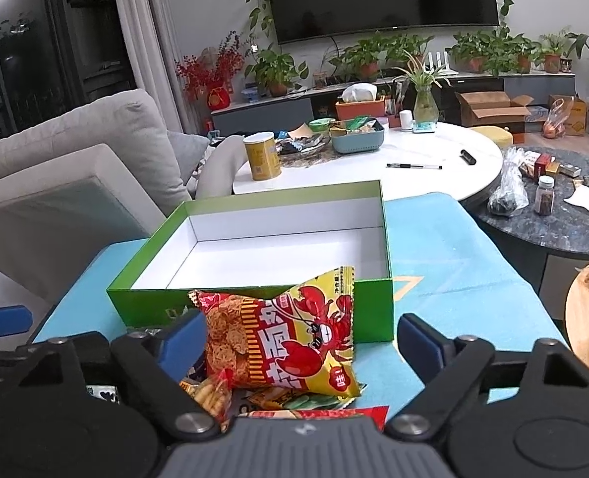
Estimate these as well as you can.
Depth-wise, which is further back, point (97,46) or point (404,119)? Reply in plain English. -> Probably point (97,46).
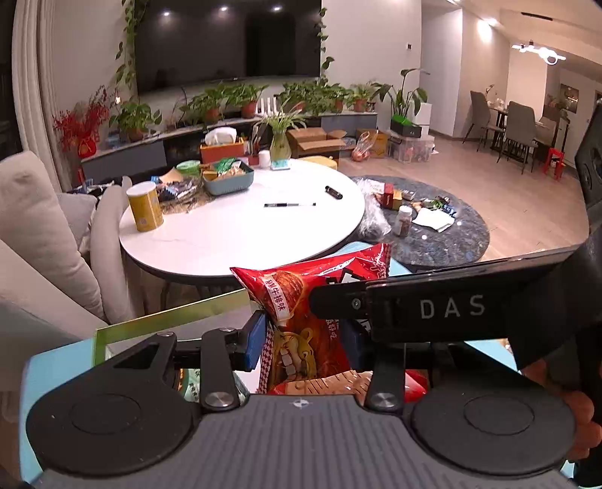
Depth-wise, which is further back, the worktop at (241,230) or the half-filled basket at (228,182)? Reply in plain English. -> Probably the half-filled basket.
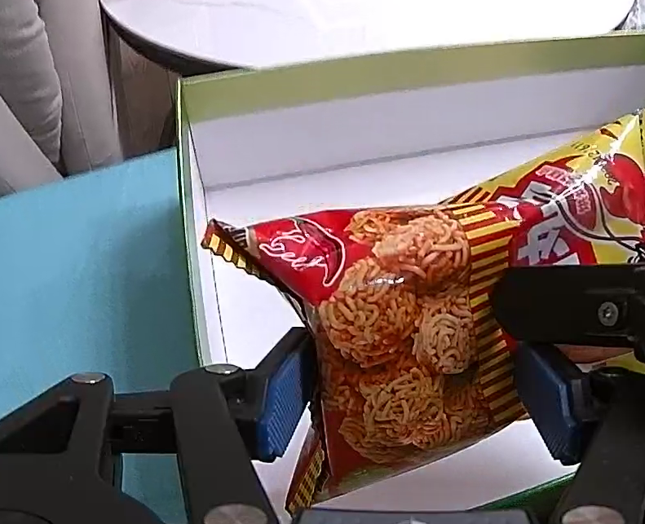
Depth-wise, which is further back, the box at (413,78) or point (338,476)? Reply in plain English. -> Probably the box at (413,78).
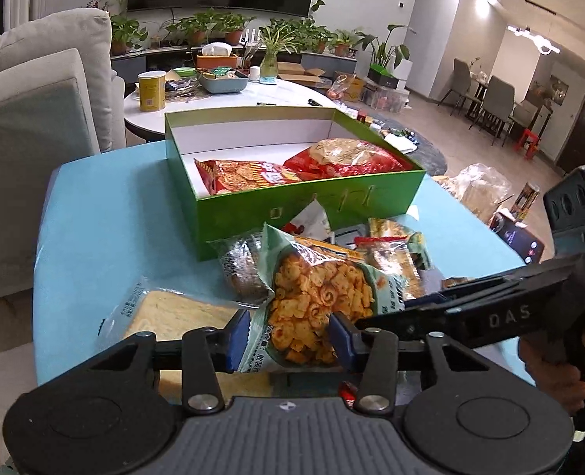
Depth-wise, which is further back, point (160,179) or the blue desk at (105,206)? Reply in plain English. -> Probably point (160,179).
